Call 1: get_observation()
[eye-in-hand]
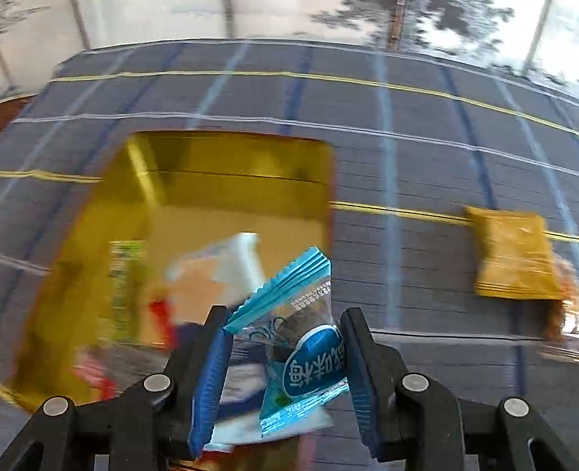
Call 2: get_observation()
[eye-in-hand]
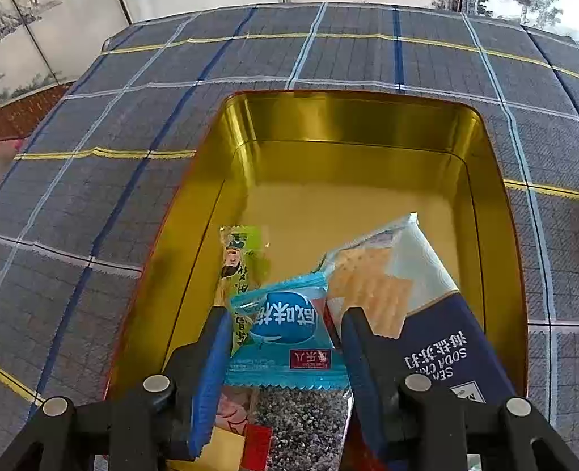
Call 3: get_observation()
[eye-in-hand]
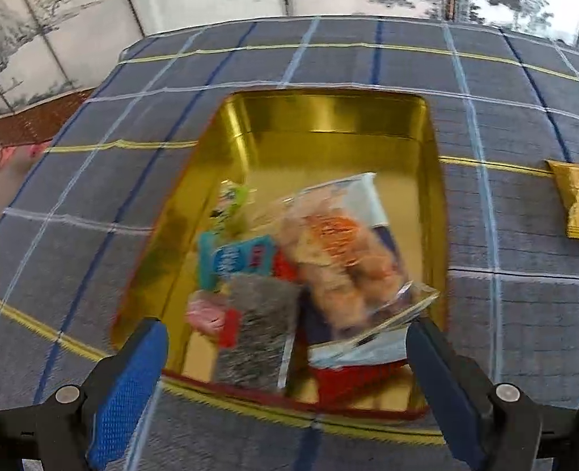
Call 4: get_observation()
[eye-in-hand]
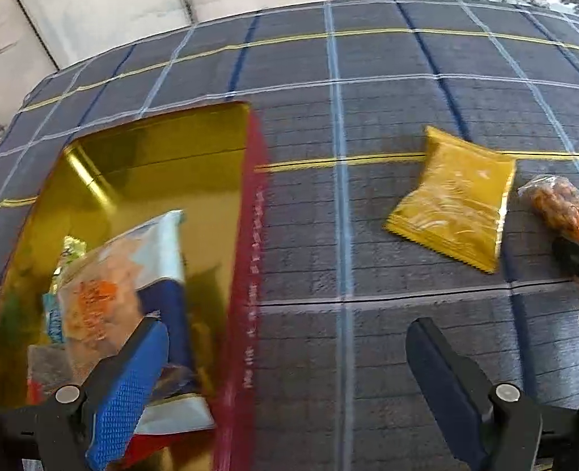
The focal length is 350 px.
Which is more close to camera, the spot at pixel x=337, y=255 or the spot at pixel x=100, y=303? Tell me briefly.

It's the spot at pixel x=100, y=303.

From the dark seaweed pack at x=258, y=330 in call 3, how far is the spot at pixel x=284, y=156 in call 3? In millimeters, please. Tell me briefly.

About 182mm.

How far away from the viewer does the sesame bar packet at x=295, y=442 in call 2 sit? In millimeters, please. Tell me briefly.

That's 104mm.

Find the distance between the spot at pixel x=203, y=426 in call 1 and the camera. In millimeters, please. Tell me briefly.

I'd say 72mm.

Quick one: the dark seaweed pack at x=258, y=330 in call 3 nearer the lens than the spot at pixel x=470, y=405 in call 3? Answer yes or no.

No

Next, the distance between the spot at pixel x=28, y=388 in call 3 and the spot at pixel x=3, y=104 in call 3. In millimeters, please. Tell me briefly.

Just about 1853mm.

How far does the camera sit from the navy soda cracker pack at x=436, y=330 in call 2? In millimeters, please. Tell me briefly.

The depth is 122mm.

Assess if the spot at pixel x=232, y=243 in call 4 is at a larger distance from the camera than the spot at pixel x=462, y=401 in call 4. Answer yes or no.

Yes

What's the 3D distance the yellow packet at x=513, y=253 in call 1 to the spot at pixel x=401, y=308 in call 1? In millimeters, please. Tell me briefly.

Just about 99mm.

